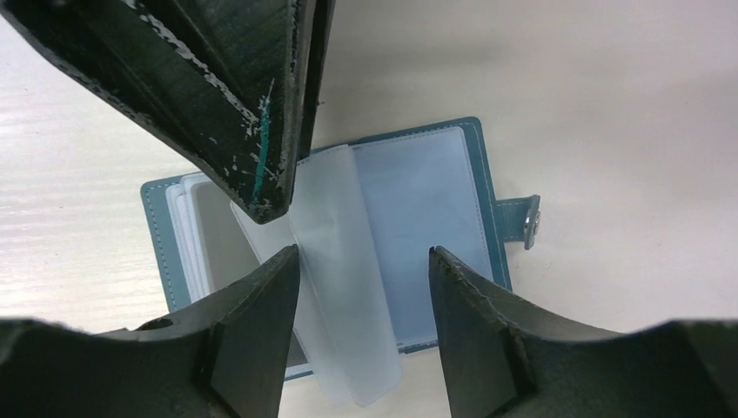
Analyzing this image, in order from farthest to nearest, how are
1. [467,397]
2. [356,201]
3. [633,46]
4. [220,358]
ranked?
[633,46] → [356,201] → [467,397] → [220,358]

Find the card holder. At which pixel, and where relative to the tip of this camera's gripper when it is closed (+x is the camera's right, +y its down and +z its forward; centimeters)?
[419,192], offset (2.6, -2.5, 3.1)

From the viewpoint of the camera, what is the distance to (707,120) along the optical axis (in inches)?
7.51

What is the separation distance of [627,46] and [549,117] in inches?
2.11

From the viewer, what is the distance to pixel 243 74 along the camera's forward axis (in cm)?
9.3

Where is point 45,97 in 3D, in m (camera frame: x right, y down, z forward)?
(-0.142, -0.050, 0.165)

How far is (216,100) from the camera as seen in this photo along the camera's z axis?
0.097 metres

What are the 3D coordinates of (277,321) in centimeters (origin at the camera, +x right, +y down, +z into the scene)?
(-2.6, 3.3, 11.1)

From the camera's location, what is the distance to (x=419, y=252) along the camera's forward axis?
0.182 meters

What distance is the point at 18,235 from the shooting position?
0.549ft

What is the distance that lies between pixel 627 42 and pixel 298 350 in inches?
8.59

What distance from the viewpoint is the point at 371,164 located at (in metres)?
0.177

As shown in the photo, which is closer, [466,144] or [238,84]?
[238,84]

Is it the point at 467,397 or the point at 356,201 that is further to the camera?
the point at 356,201

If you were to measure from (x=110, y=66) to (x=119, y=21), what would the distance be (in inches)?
0.42

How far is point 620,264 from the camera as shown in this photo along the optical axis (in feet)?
0.627

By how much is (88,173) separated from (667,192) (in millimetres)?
281

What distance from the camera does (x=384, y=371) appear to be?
17.6 centimetres
